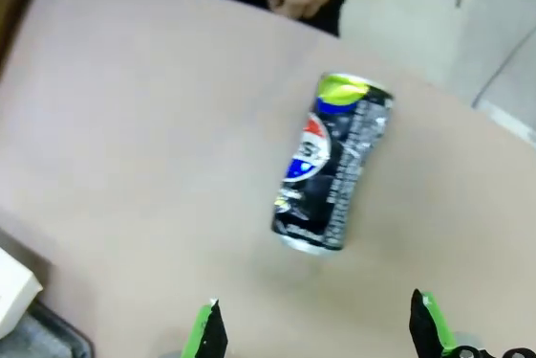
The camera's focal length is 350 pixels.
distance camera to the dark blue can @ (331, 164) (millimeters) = 208
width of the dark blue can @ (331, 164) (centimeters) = 4
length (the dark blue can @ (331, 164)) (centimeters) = 11
